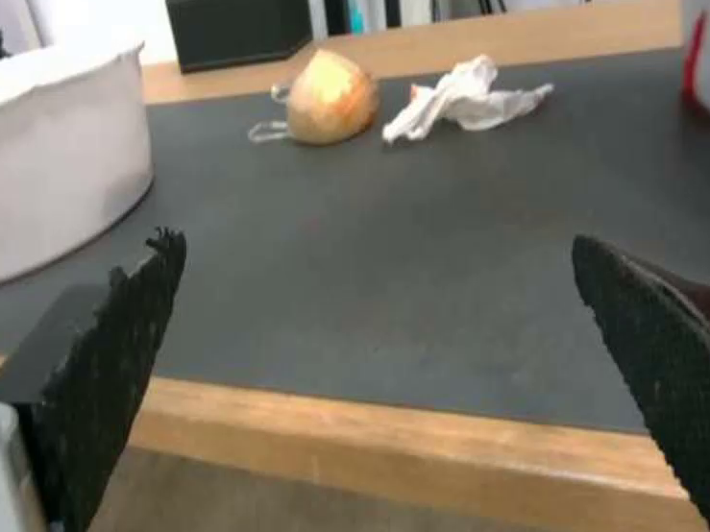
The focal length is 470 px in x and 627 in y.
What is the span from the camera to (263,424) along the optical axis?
206 mm

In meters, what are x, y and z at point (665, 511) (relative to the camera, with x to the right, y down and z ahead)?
(0.102, 0.060, 0.157)

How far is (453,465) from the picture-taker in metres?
0.179

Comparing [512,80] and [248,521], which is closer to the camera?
[512,80]

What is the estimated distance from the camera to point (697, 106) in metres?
0.352

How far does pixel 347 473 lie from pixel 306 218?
15.9 cm

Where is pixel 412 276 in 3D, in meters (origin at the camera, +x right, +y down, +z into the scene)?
(0.031, 0.004, 0.258)

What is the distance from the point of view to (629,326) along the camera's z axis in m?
0.105

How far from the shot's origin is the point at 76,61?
456 millimetres

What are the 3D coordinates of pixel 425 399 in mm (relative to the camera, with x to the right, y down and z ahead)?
(29, 41, 198)

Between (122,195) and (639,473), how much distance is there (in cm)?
35.9

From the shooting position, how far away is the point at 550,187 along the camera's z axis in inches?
11.88

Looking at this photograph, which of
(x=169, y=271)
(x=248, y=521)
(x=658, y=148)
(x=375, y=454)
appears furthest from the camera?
(x=248, y=521)

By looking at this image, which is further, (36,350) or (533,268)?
(533,268)

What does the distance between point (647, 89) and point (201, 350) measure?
15.05 inches

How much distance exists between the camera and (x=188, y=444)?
0.222m

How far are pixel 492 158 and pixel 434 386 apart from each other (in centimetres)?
18.6

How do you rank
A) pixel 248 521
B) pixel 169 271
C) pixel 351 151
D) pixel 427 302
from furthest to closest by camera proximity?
1. pixel 248 521
2. pixel 351 151
3. pixel 427 302
4. pixel 169 271

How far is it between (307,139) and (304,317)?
0.642 ft

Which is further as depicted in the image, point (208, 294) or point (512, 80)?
point (512, 80)

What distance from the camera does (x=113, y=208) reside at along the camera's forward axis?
14.10 inches

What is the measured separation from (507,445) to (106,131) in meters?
0.315

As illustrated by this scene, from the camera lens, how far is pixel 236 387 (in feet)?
0.733
